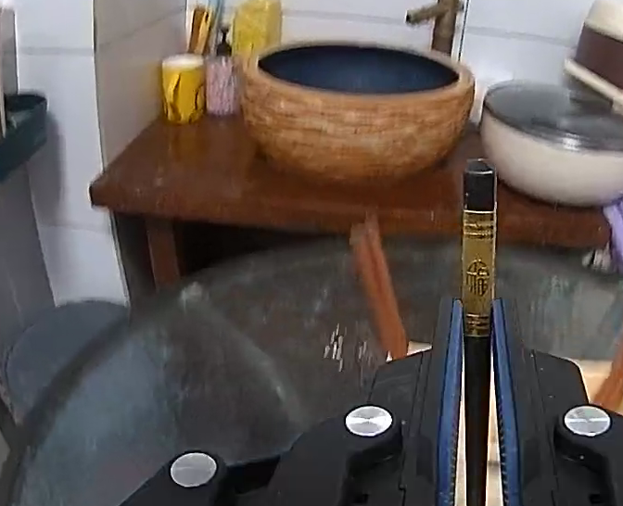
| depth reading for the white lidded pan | 72.0 cm |
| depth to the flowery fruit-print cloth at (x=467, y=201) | not in view |
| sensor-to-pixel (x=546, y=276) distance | 66.3 cm |
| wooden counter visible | YES |
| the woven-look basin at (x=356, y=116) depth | 75.5 cm |
